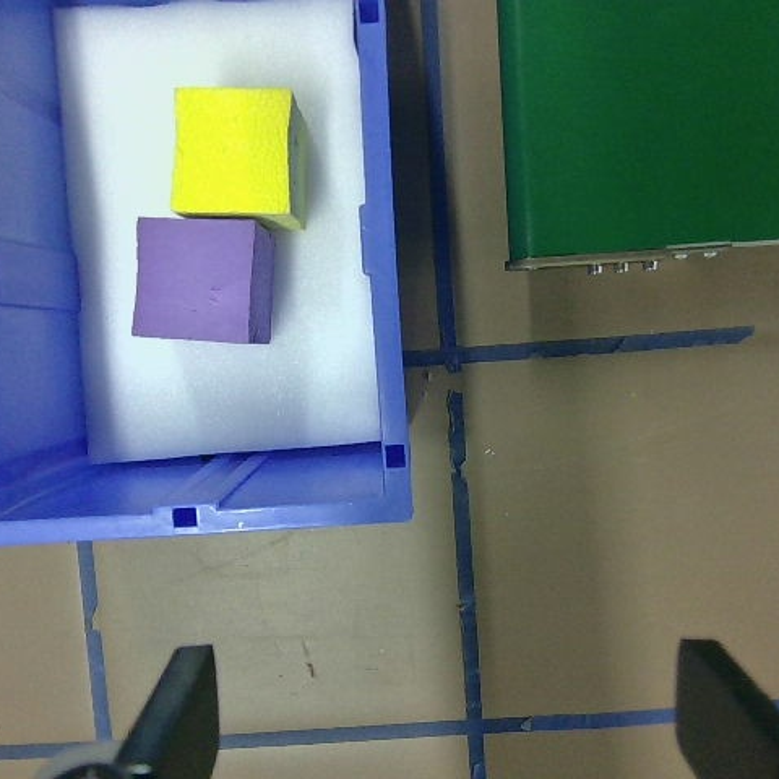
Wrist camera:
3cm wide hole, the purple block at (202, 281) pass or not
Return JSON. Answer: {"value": false}
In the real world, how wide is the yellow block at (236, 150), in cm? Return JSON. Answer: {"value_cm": 5.8}
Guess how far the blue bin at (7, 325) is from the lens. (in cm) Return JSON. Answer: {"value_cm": 36.6}
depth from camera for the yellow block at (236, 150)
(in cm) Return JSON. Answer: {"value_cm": 36.5}
